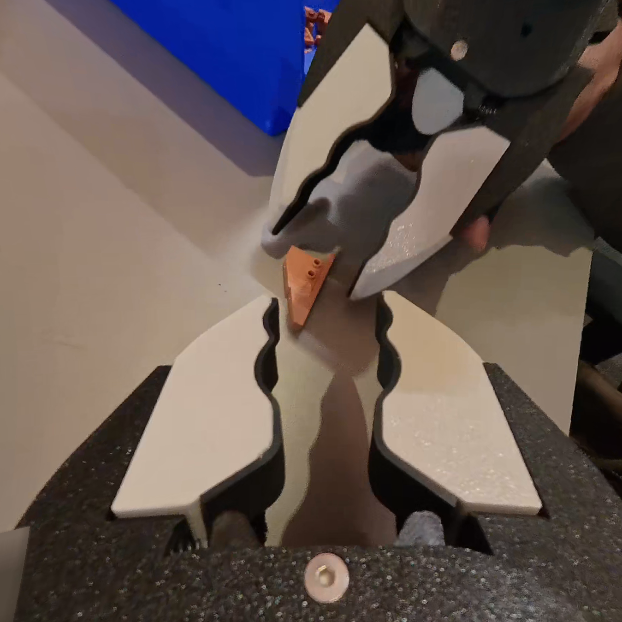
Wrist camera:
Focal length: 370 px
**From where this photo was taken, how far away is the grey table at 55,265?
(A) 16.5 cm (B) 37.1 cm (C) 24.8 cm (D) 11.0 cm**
A

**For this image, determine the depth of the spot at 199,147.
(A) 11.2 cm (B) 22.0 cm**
B

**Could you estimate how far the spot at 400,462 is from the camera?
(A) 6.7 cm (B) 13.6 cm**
A

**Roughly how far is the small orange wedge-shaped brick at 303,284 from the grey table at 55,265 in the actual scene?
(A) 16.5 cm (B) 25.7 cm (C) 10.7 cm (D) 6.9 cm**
C

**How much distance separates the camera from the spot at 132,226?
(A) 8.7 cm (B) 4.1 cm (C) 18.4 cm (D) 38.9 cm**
C

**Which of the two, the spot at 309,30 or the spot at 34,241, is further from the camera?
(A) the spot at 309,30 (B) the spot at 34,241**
A

